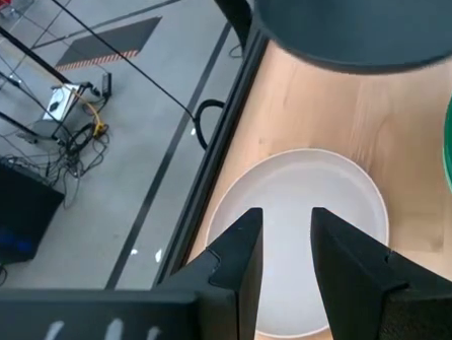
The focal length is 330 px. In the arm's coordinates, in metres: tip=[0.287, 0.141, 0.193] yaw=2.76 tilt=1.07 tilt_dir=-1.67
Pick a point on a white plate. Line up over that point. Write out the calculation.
White plate: at (306, 179)
Where the gripper would land: (391, 335)
Error right in the picture ≈ -0.053 m
Error up in the picture ≈ 0.158 m
Picture right, in the arm's axes = (cos(yaw), sin(yaw)) = (cos(2.76), sin(2.76)) = (-0.928, 0.372)
Picture up, in the arm's axes = (-sin(yaw), cos(yaw)) = (-0.372, -0.928)
Move = error right × picture right + error up × picture up = -0.053 × (-0.928, 0.372) + 0.158 × (-0.372, -0.928) = (-0.010, -0.166) m
New position = tip + move = (0.287, 0.141) + (-0.010, -0.166) = (0.277, -0.025) m
Distance to move = √((-0.010)² + (-0.166)²) = 0.166 m
Lined up to begin with (within 0.02 m)? 0.166 ≥ 0.02, so no
